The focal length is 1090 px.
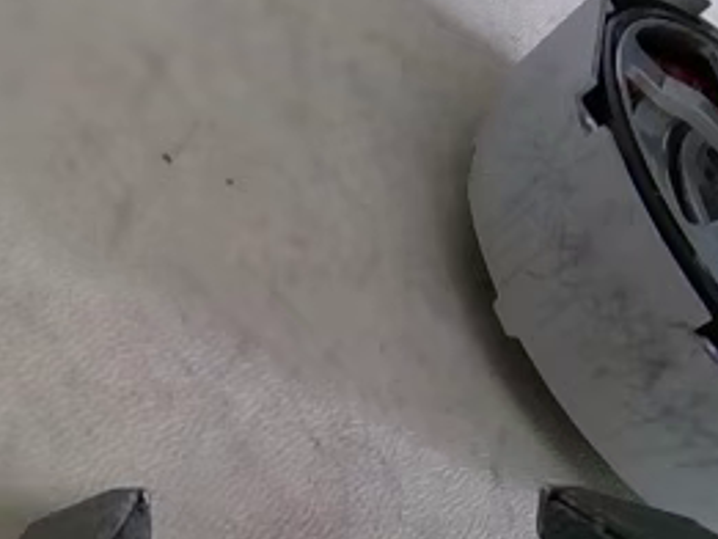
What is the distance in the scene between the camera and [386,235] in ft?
0.490

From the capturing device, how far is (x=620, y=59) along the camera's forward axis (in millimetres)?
152

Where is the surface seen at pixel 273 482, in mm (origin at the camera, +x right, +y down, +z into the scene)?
(-9, 22, 112)

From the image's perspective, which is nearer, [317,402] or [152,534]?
[152,534]

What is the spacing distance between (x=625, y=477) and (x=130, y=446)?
6.9 centimetres

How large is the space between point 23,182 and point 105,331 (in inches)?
0.74

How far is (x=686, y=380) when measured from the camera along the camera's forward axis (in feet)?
0.429

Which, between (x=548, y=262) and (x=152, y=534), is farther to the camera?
(x=548, y=262)

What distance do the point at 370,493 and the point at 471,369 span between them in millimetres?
31

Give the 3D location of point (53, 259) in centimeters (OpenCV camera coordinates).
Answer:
(-3.1, -0.1, 11.1)

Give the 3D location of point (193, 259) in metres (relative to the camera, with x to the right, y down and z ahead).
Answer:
(-0.019, -0.001, 0.124)

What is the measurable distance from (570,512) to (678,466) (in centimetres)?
3.3

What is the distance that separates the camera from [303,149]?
14.8cm

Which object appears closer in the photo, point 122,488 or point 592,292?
point 122,488

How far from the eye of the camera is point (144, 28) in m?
0.142

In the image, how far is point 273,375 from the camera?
121 millimetres

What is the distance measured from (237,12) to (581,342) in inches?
2.57

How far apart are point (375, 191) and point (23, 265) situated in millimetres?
59

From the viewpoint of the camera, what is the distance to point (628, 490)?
152 mm

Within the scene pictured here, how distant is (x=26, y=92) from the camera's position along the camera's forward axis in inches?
4.82

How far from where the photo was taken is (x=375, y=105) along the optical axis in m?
0.165
